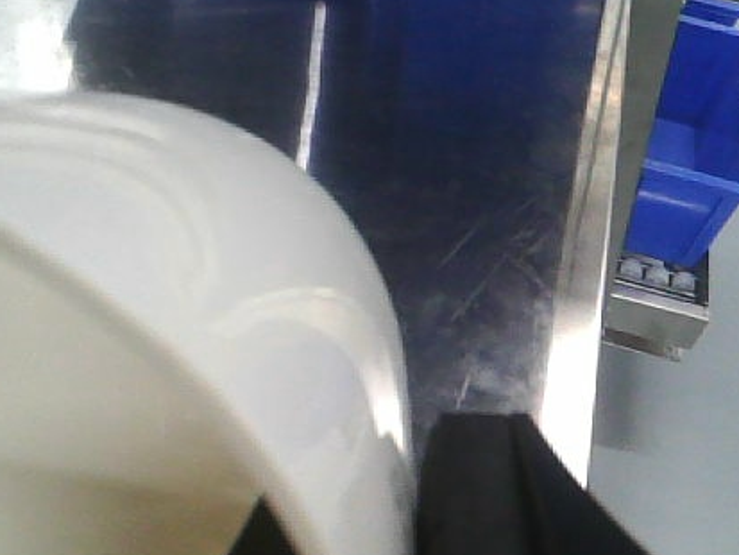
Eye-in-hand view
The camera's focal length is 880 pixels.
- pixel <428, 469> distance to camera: 103 millimeters.
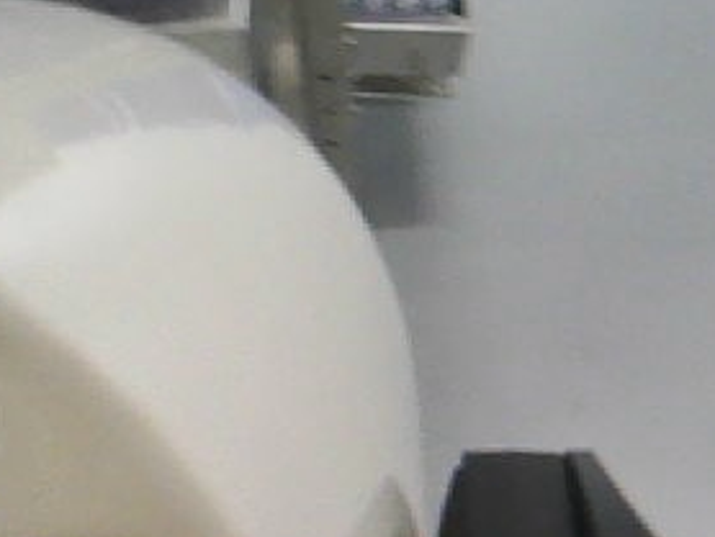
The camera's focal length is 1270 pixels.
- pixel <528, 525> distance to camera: 104 millimeters.
